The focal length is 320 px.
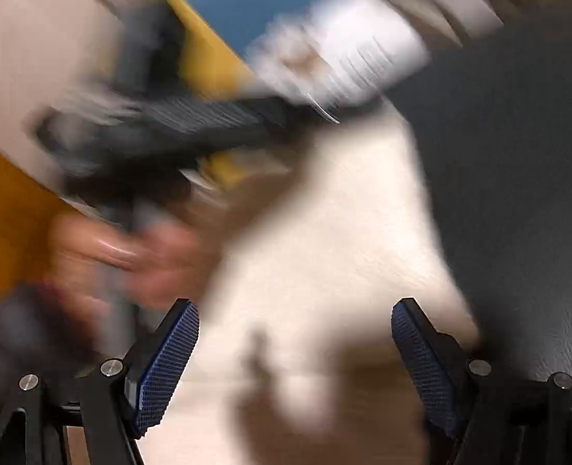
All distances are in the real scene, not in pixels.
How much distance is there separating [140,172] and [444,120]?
18.8cm

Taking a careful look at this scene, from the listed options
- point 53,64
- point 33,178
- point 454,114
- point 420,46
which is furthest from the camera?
point 33,178

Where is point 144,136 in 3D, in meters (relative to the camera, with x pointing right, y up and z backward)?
(-0.057, 0.038, -0.115)

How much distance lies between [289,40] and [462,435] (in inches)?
29.44

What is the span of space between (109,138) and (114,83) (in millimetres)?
29

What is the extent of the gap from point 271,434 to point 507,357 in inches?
4.77

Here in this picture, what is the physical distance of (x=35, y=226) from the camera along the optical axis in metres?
1.18

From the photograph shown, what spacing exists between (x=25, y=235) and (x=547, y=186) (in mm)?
1684

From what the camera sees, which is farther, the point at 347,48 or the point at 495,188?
the point at 347,48

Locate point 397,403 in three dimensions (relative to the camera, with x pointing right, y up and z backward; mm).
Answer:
(47, -74, -116)

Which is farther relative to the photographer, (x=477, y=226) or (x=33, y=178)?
(x=33, y=178)

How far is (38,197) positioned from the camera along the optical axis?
1.24 m

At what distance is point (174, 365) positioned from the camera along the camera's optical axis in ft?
0.30

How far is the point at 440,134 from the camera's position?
18.3cm

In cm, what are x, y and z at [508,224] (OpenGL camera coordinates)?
(10.8, 0.3, -12.6)

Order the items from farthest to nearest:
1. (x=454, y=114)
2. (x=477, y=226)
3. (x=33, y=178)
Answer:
(x=33, y=178)
(x=454, y=114)
(x=477, y=226)

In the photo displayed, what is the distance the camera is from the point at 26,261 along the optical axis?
107.1 cm

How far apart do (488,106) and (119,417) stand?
239 millimetres

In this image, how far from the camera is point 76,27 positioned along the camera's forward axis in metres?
0.81

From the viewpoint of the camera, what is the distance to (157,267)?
0.16 meters

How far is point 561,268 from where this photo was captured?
0.10 meters

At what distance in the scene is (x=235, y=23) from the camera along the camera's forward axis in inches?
26.94

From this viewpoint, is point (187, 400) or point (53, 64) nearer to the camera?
point (187, 400)
